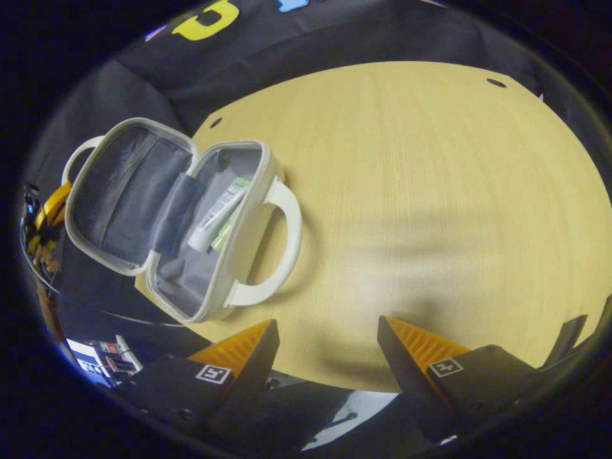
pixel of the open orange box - not in view
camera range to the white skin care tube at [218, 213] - 0.29 metres
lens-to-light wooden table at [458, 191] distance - 0.20 metres
